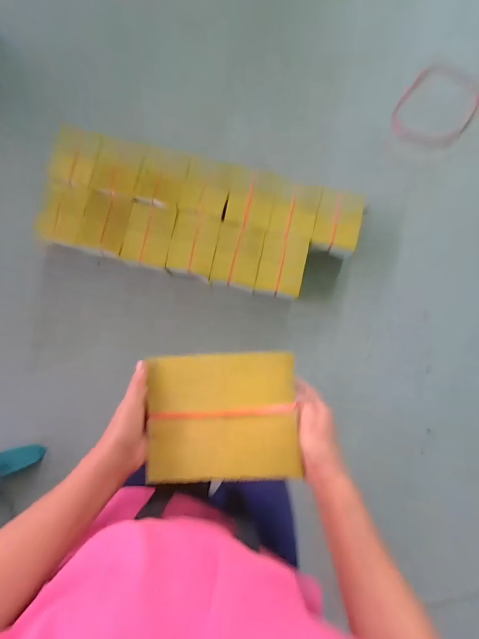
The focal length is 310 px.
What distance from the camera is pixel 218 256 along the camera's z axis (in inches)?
42.31

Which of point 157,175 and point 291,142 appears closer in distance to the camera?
point 157,175

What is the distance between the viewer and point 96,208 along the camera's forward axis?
1.113 metres

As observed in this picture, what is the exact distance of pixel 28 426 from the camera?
1802mm

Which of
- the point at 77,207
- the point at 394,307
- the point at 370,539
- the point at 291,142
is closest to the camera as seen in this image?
the point at 370,539

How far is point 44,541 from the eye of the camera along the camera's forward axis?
1.019ft

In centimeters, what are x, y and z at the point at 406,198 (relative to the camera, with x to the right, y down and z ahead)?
(66.4, -48.3, 124.0)

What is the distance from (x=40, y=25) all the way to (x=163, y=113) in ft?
2.583

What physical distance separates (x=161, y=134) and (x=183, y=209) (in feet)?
1.152

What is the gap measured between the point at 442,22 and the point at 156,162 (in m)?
1.599

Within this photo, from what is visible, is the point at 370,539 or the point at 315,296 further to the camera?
the point at 315,296

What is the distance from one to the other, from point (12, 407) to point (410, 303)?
6.848ft

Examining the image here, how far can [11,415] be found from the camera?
1740mm

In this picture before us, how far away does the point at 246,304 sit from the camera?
1.108 meters

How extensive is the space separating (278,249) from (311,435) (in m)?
0.796

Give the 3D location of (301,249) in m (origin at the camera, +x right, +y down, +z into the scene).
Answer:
(0.215, -0.243, 1.078)

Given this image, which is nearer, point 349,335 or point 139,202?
point 139,202

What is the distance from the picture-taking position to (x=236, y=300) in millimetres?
1103

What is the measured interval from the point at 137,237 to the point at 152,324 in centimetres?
32.3

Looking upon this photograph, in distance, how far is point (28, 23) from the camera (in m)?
1.331

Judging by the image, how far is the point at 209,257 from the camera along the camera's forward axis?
1.077 m

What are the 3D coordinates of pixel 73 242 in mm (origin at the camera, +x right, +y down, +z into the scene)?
(-592, -276, 1115)

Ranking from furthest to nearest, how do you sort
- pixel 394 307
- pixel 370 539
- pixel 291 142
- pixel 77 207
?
pixel 291 142 → pixel 394 307 → pixel 77 207 → pixel 370 539
